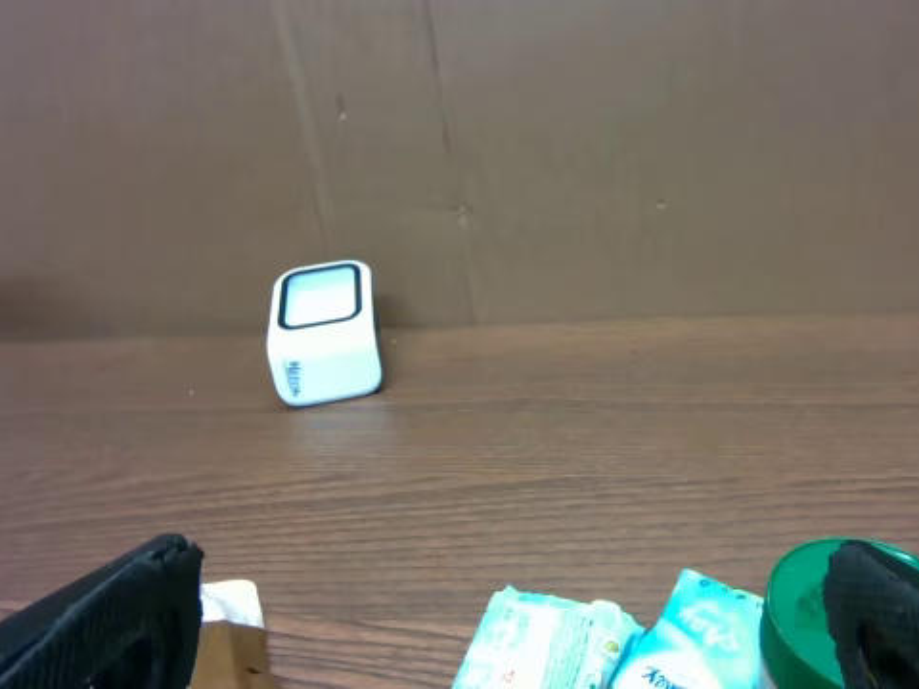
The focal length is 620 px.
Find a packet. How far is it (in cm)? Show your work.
Location: (548, 644)
Edges: (475, 637), (638, 637)
Size in the image = 638 - 475 = 163 px
Physical size ~ 7.2 cm
Depth = focal length * physical size / size in the image = 620 * 7.2 / 163 = 27.4 cm
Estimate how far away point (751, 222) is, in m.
0.569
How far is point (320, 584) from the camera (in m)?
0.342
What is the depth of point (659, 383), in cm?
50.2
